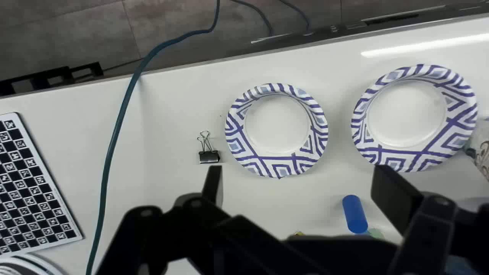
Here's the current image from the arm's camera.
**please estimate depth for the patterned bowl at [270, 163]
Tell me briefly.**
Approximately 44.3cm.

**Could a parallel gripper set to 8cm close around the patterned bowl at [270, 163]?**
No.

